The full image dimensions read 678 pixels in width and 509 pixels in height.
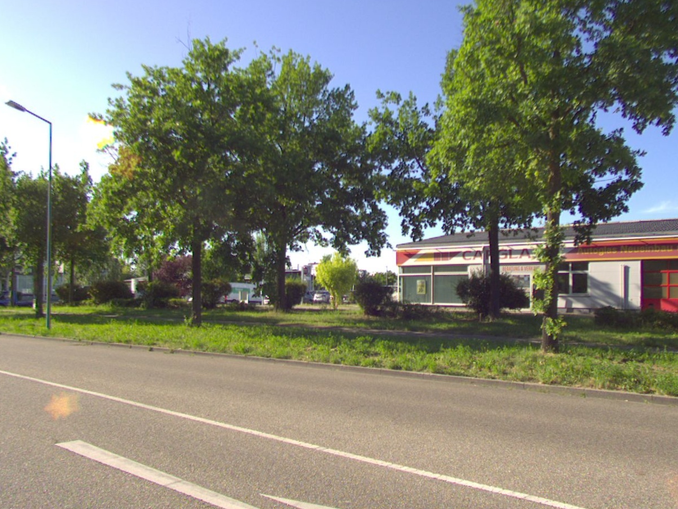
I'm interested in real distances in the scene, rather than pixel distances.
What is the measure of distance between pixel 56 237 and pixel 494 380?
24.1 m

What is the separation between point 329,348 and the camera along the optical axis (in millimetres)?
14305

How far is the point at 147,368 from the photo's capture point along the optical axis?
1230cm

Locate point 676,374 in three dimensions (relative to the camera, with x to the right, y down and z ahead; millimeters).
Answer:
(5485, 1896, 9087)

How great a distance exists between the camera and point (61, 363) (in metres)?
13.1

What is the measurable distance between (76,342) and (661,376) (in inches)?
678

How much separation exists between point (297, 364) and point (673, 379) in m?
7.52

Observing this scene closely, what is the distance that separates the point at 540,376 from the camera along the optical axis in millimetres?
10195

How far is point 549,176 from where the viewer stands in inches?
470

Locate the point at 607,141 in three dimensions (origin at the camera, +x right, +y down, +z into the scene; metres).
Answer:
(5.14, -2.08, 10.87)

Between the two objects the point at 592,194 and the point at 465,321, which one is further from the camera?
the point at 465,321

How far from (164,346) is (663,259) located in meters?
24.3

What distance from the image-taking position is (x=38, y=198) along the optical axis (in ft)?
87.2

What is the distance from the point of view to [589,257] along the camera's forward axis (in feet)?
98.1

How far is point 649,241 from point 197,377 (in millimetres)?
25386

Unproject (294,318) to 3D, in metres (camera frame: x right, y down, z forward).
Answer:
(-2.19, 3.09, 27.60)

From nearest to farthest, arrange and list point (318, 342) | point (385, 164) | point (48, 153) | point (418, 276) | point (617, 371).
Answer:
point (617, 371), point (318, 342), point (48, 153), point (385, 164), point (418, 276)

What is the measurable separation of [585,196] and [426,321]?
7732mm

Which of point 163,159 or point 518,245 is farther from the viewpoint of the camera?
point 518,245

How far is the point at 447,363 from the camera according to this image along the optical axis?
37.7ft

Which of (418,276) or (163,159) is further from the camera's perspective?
(418,276)

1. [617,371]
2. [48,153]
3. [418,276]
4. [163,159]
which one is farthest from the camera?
[418,276]

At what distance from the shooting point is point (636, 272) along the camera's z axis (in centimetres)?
2849
